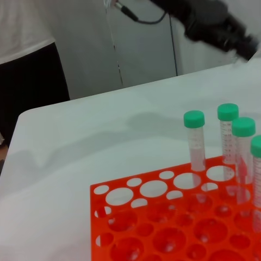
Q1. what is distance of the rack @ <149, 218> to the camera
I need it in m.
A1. around 0.338 m

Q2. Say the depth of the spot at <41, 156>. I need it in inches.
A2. around 22.6 in

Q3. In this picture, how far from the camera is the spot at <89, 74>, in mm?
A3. around 2310 mm

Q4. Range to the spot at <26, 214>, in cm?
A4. around 44.9 cm

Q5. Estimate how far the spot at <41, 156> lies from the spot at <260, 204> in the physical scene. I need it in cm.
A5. around 38.5 cm

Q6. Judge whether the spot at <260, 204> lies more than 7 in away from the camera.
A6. yes

